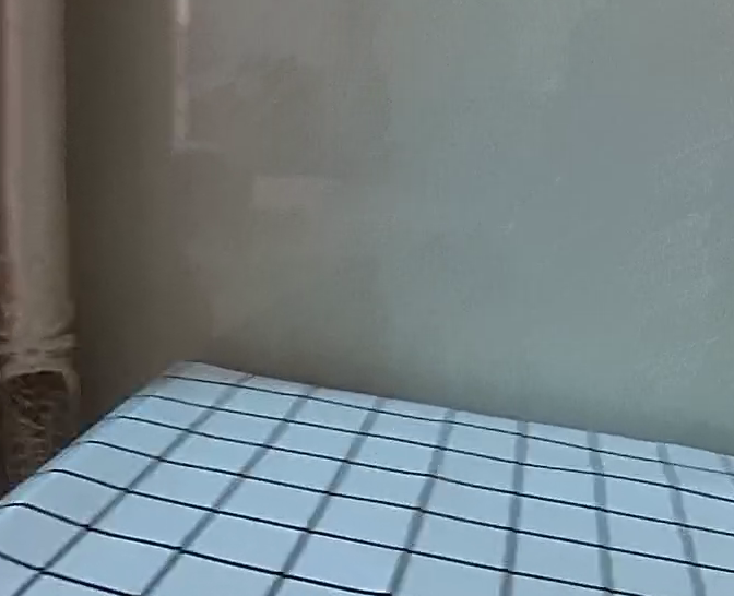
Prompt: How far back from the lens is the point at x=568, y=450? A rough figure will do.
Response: Estimated at 0.50 metres.

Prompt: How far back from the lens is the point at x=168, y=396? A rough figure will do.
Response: Estimated at 0.52 metres.

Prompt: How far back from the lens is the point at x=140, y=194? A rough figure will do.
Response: Estimated at 0.59 metres.

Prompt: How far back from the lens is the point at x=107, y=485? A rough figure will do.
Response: Estimated at 0.40 metres.

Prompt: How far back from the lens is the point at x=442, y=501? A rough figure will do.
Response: Estimated at 0.42 metres.

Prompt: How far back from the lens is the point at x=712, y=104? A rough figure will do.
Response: Estimated at 0.50 metres.

